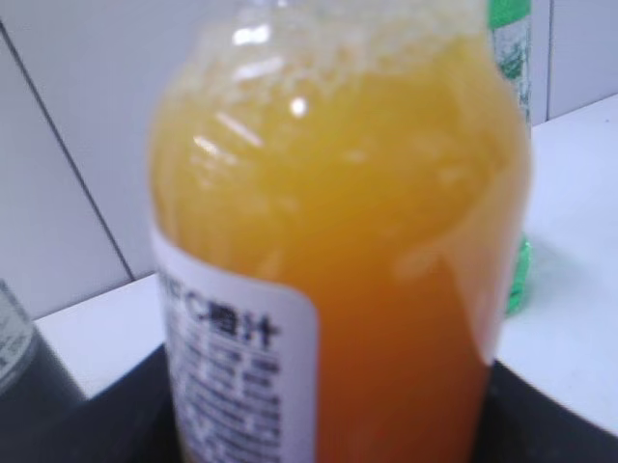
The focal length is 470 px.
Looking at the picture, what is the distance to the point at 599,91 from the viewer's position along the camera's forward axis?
1.660ft

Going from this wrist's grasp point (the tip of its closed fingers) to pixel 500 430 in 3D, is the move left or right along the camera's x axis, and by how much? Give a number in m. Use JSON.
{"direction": "right", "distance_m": 0.026}

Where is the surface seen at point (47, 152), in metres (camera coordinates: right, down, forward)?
(-0.173, -0.042, 0.317)

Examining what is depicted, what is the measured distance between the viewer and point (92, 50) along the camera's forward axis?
0.302 m

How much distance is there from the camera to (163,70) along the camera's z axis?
32.1cm

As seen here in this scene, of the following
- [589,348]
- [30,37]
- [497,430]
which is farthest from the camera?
[30,37]

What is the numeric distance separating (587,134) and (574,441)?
419 millimetres

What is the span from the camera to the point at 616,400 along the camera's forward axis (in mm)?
203

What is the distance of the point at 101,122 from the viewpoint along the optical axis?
1.052 ft

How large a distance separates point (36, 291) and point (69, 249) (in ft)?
0.135

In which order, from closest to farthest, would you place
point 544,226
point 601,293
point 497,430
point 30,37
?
1. point 497,430
2. point 601,293
3. point 30,37
4. point 544,226

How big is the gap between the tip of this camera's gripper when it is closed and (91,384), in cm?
22.1

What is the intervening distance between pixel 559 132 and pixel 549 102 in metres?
0.072

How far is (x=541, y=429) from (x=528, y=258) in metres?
0.208

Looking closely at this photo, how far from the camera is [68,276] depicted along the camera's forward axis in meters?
0.358

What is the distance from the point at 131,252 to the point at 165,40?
15.8cm

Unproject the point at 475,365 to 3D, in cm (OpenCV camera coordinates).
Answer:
(3.1, 2.8, 8.9)

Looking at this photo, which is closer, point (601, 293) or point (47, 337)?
point (601, 293)

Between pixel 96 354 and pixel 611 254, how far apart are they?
32.2cm

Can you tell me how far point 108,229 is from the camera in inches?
13.93

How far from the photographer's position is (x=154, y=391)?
0.266 ft

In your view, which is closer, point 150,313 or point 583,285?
point 583,285

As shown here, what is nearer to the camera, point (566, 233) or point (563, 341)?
point (563, 341)

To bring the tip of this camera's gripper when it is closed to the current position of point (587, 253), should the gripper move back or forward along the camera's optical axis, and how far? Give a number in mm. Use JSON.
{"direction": "forward", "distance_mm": 167}

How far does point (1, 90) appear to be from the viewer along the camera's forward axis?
11.55 inches

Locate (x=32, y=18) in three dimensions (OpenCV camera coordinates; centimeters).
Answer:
(-16.4, -11.7, 28.4)

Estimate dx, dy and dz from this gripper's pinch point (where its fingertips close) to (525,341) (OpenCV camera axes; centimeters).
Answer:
(10.7, 2.8, 12.2)
